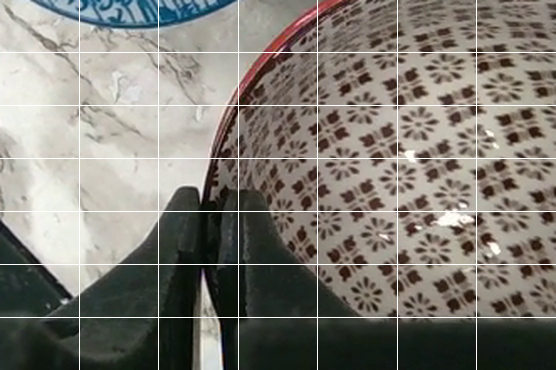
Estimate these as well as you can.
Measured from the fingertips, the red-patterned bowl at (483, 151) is 0.081 m away.
